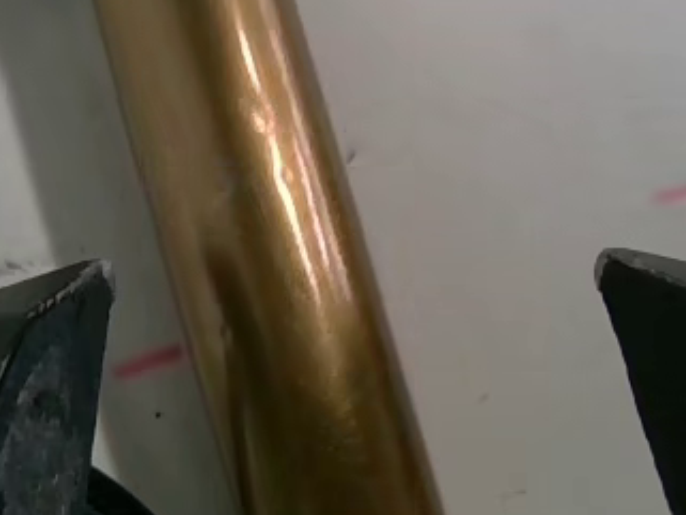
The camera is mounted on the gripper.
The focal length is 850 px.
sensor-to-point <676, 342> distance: 4 inches.
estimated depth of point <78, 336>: 4 inches.
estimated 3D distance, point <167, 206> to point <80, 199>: 1 inch.
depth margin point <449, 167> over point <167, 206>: 1 inch.
